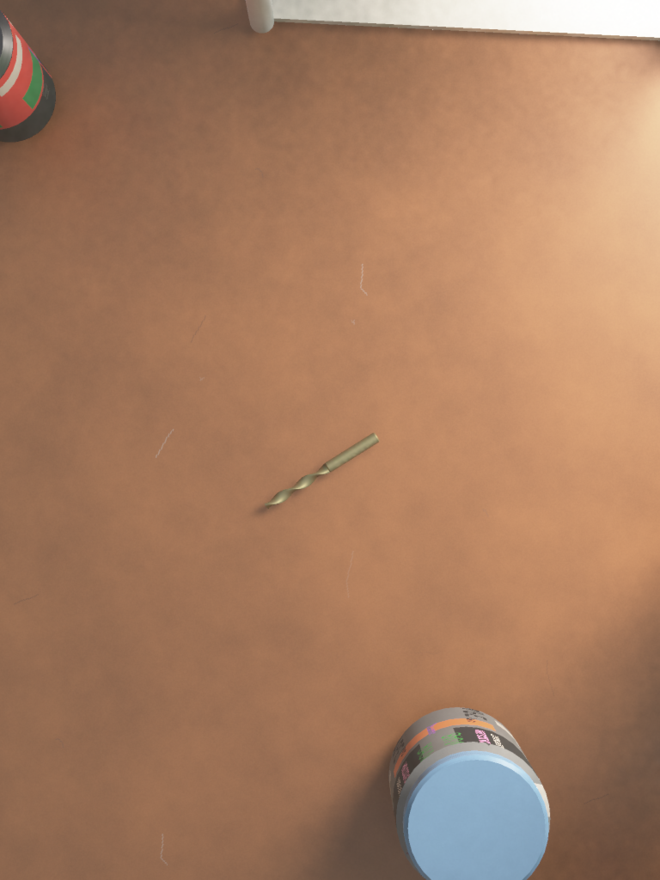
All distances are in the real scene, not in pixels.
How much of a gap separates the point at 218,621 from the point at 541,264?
0.922 ft

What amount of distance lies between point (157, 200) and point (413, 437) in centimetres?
20.3

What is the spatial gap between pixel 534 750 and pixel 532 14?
427 millimetres

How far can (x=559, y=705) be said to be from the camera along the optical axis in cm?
93.4

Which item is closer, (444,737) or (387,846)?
(444,737)

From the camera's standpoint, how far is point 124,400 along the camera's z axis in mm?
933

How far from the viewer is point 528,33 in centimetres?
93.0

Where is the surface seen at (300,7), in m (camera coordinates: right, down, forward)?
(-0.017, -0.250, 0.925)

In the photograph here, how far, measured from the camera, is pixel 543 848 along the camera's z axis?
80.6cm

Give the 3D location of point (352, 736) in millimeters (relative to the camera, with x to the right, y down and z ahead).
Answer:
(13, 173, 934)

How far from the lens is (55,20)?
3.059ft

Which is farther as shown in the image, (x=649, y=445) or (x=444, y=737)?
(x=649, y=445)

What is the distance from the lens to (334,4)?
3.035 ft

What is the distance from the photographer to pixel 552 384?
933mm

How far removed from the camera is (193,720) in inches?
36.78

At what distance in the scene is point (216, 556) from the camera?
3.063 feet

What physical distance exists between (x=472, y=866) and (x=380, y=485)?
0.761 feet

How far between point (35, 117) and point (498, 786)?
445 millimetres

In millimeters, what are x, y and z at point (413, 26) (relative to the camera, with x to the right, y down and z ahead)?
(49, -240, 927)

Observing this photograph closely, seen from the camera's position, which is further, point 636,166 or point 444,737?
point 636,166

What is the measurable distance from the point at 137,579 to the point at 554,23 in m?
0.403
